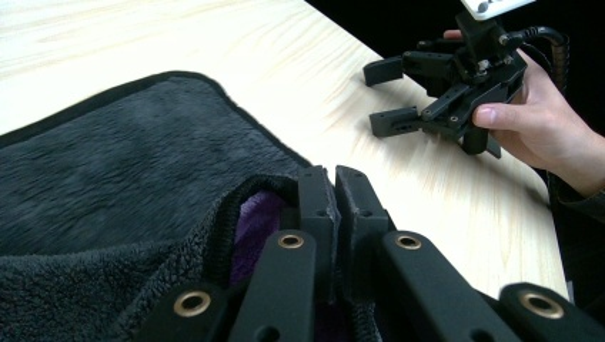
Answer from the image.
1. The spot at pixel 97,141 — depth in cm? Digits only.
16.5
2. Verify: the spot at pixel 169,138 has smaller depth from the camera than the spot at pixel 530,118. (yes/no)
yes
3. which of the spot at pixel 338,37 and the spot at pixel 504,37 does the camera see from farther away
spot at pixel 338,37
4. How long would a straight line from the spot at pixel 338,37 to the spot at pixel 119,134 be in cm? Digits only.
31.6
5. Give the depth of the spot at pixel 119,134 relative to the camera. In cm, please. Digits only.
17.3
